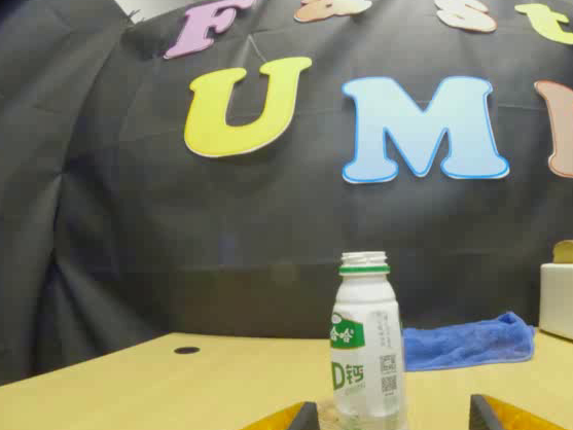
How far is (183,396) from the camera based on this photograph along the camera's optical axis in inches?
14.95

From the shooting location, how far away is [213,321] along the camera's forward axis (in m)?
0.67

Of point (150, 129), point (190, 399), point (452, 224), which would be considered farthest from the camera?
point (150, 129)

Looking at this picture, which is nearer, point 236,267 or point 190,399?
point 190,399

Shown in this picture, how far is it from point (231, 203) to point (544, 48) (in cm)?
90.0

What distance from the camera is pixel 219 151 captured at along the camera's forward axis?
2.347 feet

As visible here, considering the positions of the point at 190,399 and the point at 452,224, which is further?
the point at 452,224

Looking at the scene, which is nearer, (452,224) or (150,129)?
(452,224)

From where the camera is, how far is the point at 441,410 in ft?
0.90

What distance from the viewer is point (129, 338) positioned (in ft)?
2.36

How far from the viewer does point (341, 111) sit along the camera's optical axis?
660 millimetres

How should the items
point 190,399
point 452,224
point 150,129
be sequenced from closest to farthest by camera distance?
point 190,399 < point 452,224 < point 150,129

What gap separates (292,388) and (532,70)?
915 millimetres

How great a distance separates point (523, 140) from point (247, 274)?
65.7cm

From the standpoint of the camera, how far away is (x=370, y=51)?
26.61 inches

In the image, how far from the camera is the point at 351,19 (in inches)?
28.24

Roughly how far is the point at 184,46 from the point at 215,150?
46.6cm

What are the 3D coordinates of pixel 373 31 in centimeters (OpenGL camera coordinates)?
(17.0, 53.1, -69.0)

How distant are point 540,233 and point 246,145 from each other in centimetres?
64.5

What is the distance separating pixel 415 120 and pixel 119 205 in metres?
0.73

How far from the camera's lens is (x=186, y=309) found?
2.280 feet

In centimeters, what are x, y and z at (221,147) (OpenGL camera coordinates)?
(-15.0, 17.0, -71.6)

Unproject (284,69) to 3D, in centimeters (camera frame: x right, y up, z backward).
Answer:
(-3.0, 39.2, -72.1)
